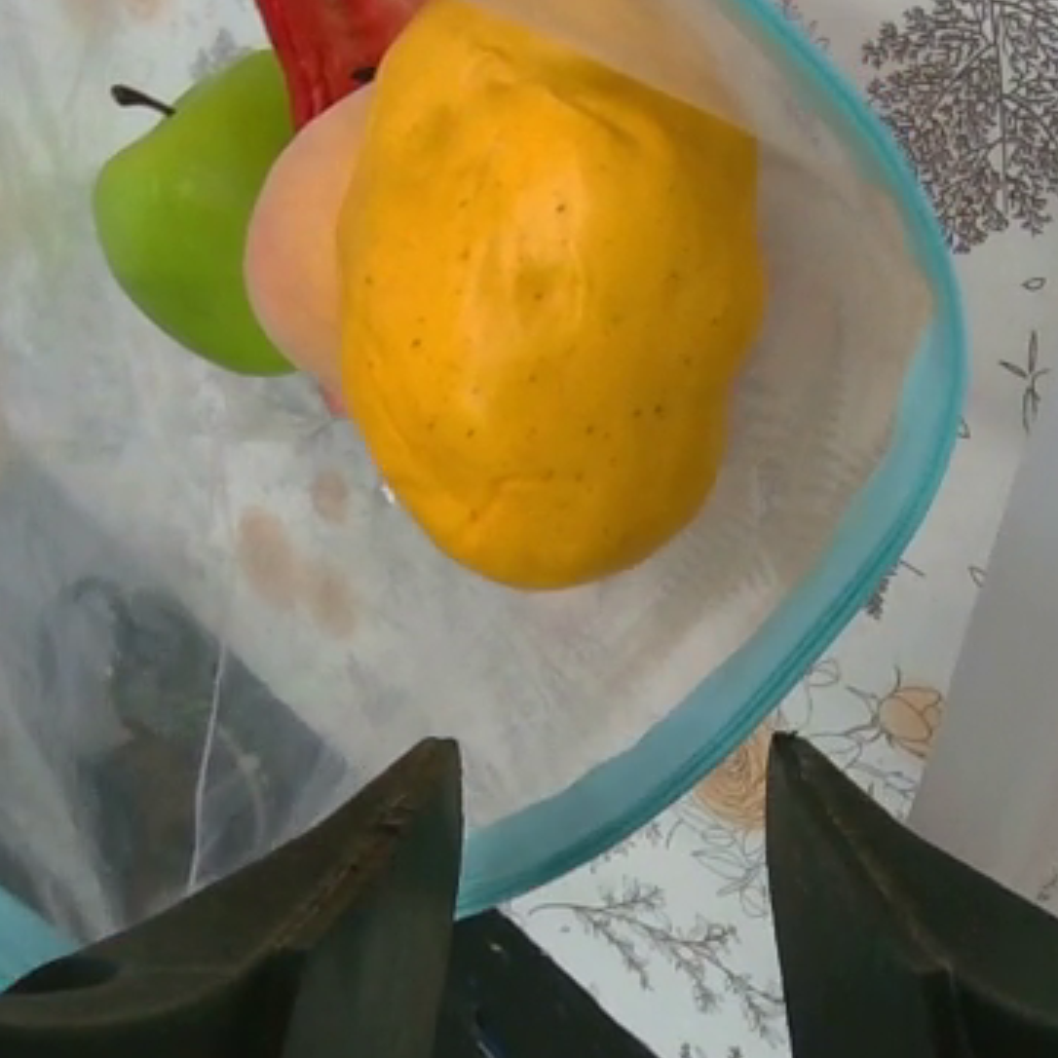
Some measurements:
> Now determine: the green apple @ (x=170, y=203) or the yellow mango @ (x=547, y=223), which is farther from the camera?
the green apple
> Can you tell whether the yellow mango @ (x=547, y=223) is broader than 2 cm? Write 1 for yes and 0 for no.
1
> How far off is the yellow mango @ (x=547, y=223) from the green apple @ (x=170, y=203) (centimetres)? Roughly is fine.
17 cm
